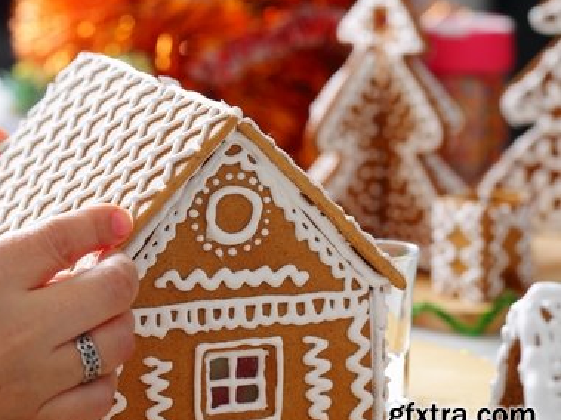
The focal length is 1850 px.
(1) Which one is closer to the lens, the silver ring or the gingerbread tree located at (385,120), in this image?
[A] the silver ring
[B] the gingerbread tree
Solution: A
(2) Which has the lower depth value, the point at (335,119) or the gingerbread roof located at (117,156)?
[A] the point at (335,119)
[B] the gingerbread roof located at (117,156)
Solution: B
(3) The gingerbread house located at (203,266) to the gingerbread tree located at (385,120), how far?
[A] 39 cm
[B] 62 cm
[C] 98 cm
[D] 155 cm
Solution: A
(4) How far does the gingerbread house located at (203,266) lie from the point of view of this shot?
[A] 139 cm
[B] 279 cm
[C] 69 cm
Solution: C
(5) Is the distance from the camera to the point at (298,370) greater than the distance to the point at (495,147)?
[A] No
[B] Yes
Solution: A
